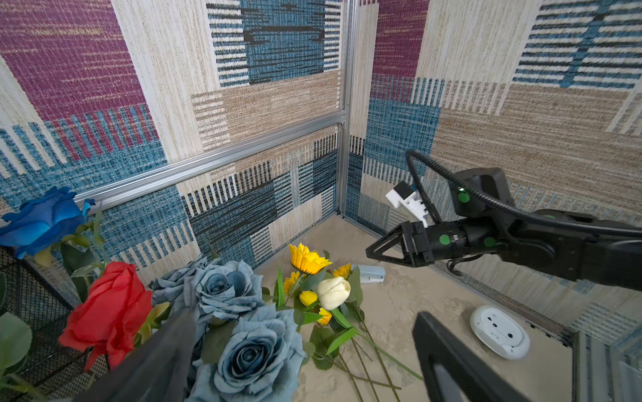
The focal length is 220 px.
<question>Judging by the image, how wide do you think the white tulip is? Roughly is fine.</question>
<answer>4 cm.</answer>
<question>What's the distance from my viewpoint to the white tulip? Roughly is fine.</question>
<answer>29 cm.</answer>
